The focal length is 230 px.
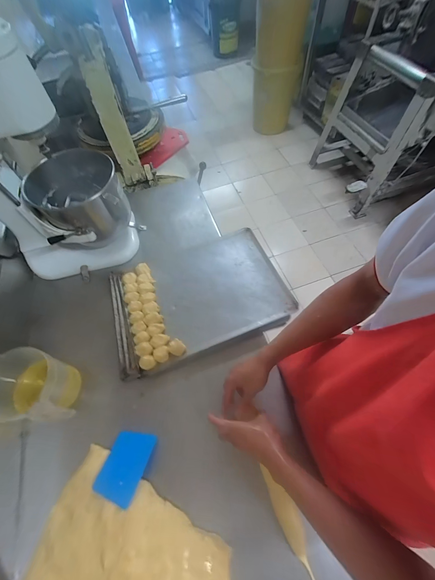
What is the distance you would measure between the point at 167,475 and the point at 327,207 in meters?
2.018

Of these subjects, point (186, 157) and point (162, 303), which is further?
point (186, 157)

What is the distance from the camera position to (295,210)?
1.879m

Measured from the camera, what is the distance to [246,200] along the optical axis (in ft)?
6.576

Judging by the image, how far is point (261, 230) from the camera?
1.839 m

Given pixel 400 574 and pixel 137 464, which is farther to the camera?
pixel 137 464

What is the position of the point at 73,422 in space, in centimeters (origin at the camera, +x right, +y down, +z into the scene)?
(-33.7, 31.0, 54.4)

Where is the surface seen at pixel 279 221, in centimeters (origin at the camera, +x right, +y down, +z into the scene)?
(50.5, -55.3, 185.2)

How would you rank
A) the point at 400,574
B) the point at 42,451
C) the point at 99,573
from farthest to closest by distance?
the point at 42,451 → the point at 99,573 → the point at 400,574

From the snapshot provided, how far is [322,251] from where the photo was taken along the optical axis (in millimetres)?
1702

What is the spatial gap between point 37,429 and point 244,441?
1.698 ft

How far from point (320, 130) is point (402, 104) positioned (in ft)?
2.510

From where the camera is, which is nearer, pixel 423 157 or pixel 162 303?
pixel 162 303

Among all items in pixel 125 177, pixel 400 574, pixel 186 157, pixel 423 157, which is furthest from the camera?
pixel 423 157

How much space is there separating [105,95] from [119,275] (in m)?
0.611

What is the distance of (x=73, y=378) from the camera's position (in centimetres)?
58.1

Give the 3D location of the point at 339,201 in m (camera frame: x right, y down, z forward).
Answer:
(1.008, -0.728, 1.889)

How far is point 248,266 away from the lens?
719 millimetres

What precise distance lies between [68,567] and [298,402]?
50.9 cm

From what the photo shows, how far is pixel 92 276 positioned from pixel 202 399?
523 millimetres

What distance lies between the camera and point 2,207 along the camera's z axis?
1.958 feet

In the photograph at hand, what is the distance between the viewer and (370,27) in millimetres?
1290

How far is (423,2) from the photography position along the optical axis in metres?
1.199
